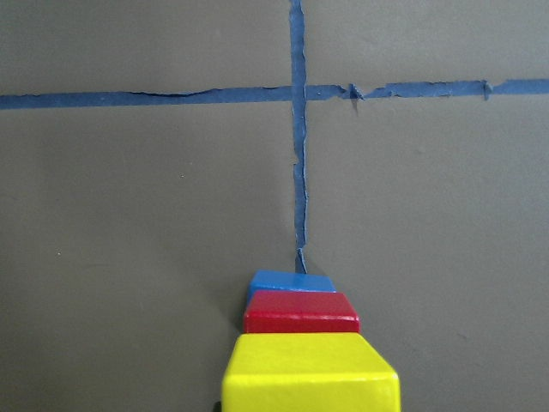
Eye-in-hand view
depth reading for the point at (242, 225) - 10.7 in
distance from camera to the point at (95, 130) - 10.8 in
the point at (126, 117) z-depth - 10.8 in
lens-to-point at (240, 132) distance - 10.7 in
